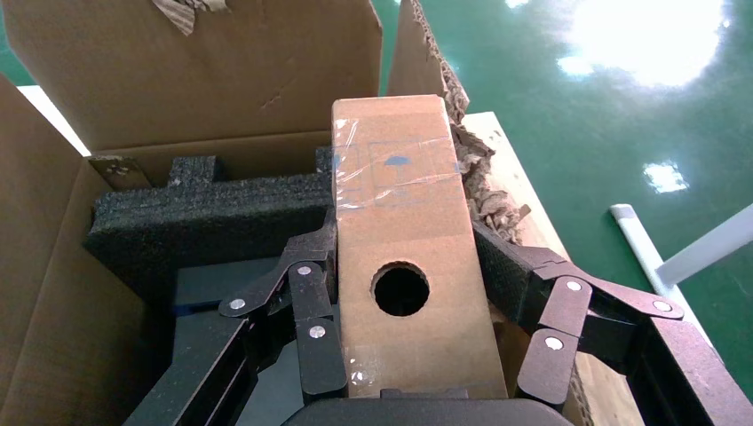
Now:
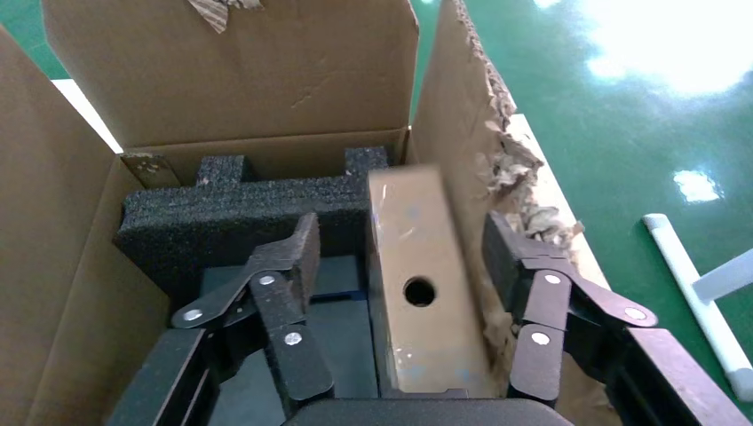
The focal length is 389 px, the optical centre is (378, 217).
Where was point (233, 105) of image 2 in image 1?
[202, 106]
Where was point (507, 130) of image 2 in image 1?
[462, 123]
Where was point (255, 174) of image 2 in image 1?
[227, 174]
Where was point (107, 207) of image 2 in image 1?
[76, 210]
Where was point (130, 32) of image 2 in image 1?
[94, 34]
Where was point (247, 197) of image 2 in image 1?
[219, 196]
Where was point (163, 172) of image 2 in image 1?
[134, 174]
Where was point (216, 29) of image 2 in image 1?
[183, 32]
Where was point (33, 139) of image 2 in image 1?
out of view
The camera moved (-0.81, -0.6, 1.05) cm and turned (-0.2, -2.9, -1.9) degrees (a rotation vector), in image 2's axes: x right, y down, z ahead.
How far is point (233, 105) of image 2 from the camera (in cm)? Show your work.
Match in image 1: (202, 106)
Lens distortion: small
Corrected for the turn = (202, 106) rotated by (0.2, 2.9, 1.9) degrees = (229, 102)
Shift in x = 229 - 233 = -4 px, too small to triangulate
Depth: about 33.3 cm
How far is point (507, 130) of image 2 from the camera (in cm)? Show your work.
Match in image 1: (462, 123)
Lens distortion: small
Corrected for the turn = (462, 123) rotated by (0.2, 2.9, 1.9) degrees = (486, 124)
Shift in x = 486 - 507 = -21 px
Pixels from centre = 486 - 378 = 108 px
Depth = (focal length * move right - pixels from centre * move ahead) / shift = (389 * (-0.81) - 108 * 1.05) / (-21) = (-315.09 - 113.4) / (-21) = -428.49 / (-21) = 20.4 cm
